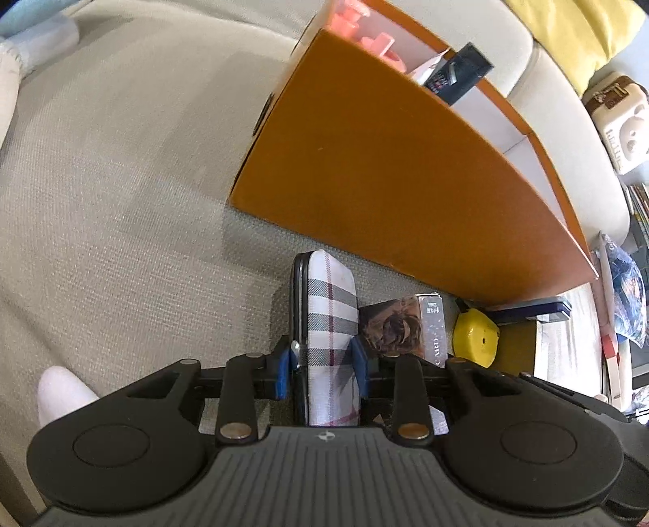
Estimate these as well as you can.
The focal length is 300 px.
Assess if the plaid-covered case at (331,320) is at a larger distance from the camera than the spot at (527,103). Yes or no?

No

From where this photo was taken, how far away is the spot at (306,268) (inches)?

5.7 inches

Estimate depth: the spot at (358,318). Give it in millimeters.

168 millimeters

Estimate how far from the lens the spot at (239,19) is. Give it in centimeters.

28.7 centimeters

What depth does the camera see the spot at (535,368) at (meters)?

0.209 meters

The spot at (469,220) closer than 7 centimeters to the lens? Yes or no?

No

